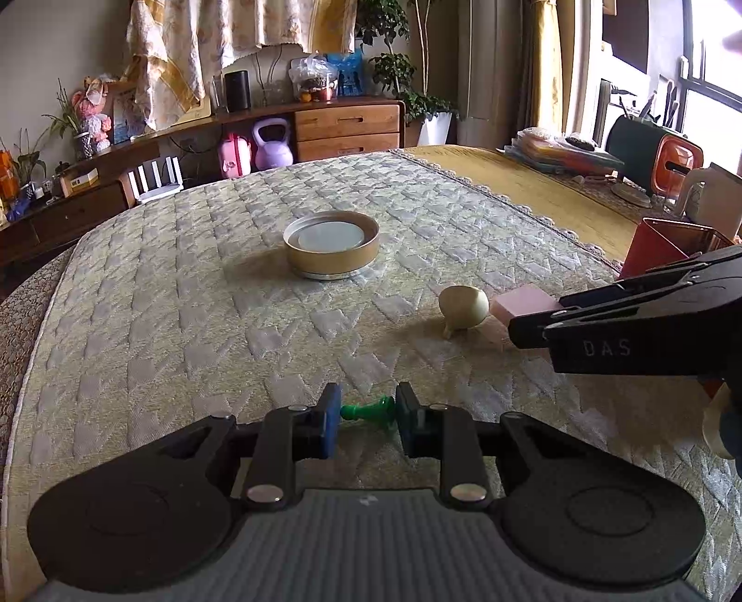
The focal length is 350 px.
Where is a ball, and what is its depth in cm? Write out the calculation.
Location: (463, 304)
Edge pixels: (441, 313), (488, 305)
Size in the image = sqrt((488 - 441)^2 + (313 - 305)^2) = 48 px
Physical size ≈ 2.9 cm
Depth = focal length * physical size / size in the image = 350 * 2.9 / 48 = 21.1 cm
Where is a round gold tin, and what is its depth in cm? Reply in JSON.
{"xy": [332, 250], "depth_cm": 25.0}
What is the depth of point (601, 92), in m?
1.283
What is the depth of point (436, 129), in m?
1.559
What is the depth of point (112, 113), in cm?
118.0
